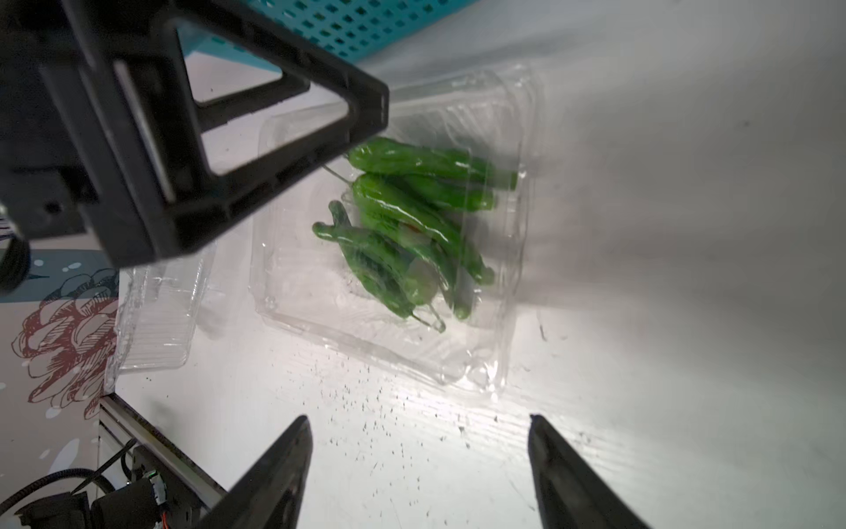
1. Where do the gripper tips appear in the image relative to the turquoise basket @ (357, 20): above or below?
The gripper tips appear below the turquoise basket @ (357, 20) in the image.
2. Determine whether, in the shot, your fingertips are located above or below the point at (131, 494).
In the shot, the fingertips are above the point at (131, 494).
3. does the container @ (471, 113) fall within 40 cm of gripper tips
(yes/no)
Yes.
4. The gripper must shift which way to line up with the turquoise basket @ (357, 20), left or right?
Left, that's it.
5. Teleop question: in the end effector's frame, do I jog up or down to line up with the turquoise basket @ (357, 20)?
It's up.
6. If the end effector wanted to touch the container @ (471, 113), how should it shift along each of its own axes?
Go 0.03 m to the right, 0.08 m up and 0.15 m forward.
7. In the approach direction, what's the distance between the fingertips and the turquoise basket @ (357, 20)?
The turquoise basket @ (357, 20): 0.17 m.
